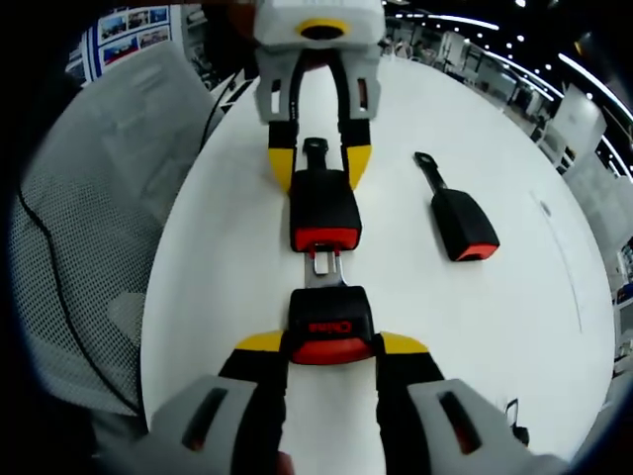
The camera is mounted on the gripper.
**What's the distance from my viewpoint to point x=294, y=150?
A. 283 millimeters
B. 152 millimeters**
B

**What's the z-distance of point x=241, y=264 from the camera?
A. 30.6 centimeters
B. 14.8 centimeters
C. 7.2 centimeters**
B

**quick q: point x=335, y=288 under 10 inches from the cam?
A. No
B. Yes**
B

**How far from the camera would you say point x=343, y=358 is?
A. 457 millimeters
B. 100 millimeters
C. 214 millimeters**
B

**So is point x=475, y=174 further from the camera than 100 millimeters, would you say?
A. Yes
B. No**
A

